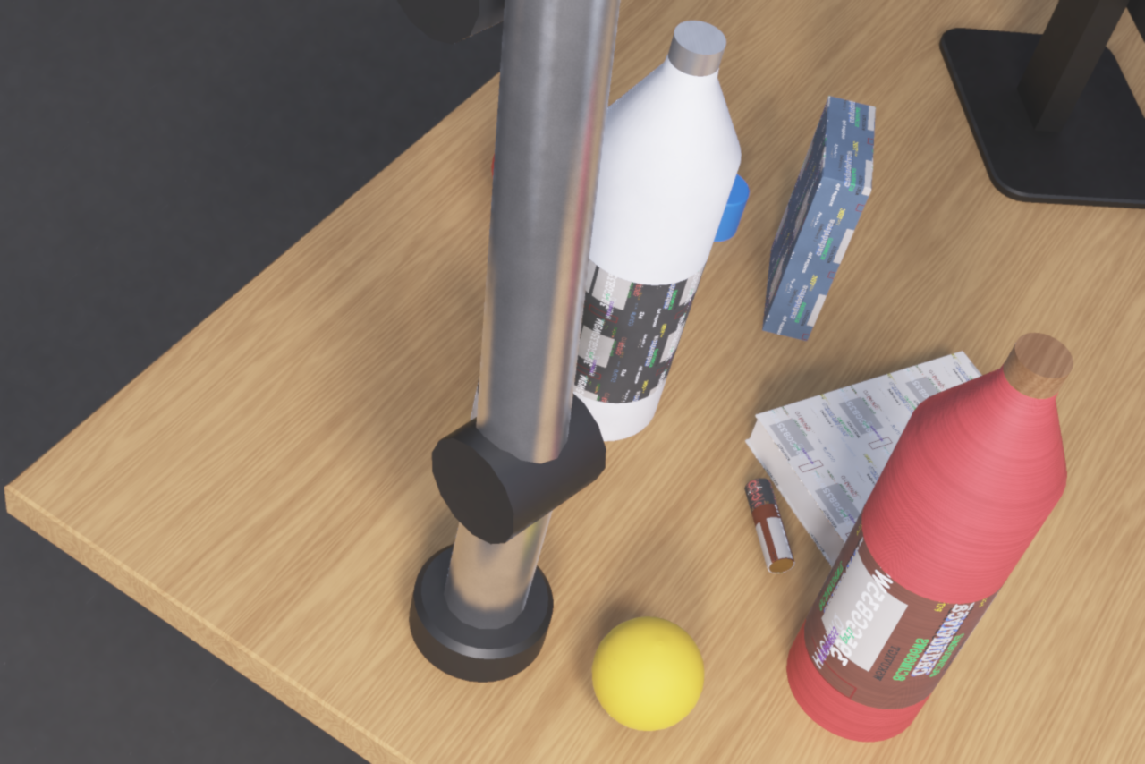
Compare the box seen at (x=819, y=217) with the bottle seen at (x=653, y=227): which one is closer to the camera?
Looks like the bottle.
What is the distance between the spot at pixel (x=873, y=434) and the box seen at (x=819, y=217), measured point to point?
About 0.153 metres apart.
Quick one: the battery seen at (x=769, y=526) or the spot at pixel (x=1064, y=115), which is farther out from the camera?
Farther: the spot at pixel (x=1064, y=115)
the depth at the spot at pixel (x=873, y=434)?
1.173 metres, roughly.
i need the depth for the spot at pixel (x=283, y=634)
It's roughly 1.021 metres from the lens.
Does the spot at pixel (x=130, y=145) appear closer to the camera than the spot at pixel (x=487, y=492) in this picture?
No.
